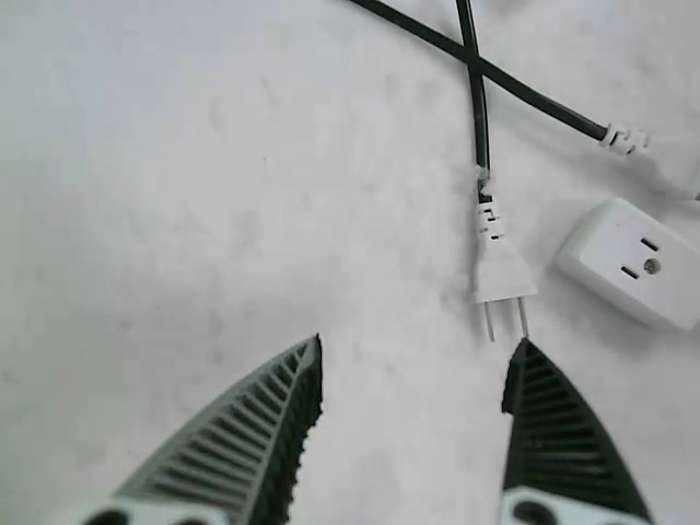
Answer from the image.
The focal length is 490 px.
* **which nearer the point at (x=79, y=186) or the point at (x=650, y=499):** the point at (x=650, y=499)
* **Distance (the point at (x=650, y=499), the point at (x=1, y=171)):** 30 cm
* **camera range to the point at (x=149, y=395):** 21 cm
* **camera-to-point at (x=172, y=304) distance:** 21 cm
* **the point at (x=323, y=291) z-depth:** 20 cm
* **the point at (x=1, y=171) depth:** 22 cm
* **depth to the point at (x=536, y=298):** 19 cm
